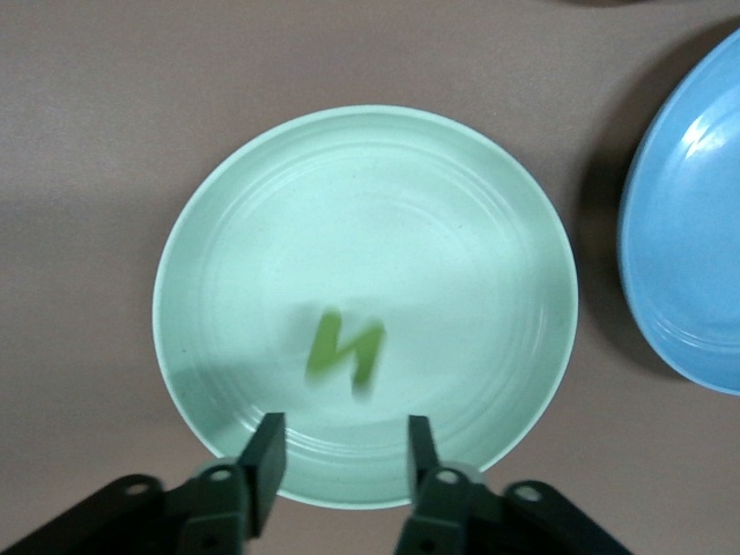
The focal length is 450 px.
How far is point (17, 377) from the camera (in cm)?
22.6
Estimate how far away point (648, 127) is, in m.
0.213
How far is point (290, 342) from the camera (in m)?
0.232
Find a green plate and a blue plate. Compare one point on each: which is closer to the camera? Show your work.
Green plate: at (220, 231), depth ≈ 20.7 cm
Blue plate: at (694, 231), depth ≈ 23.6 cm
Compare the depths: 20.7 < 23.6
Closer: green plate
